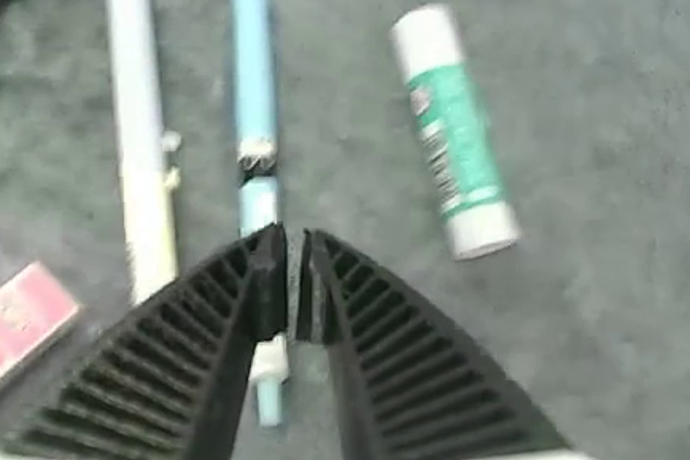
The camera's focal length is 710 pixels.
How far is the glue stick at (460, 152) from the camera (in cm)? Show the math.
Real size ≈ 8.5 cm
Edge pixels: (419, 8), (489, 253)
Size in pixels = √((489 − 419)² + (253 − 8)²) = 255 px
Depth = focal length × real size / size in pixels = 710 × 8.5 / 255 = 23.7 cm
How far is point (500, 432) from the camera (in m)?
0.083
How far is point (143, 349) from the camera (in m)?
0.097
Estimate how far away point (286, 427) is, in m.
0.189
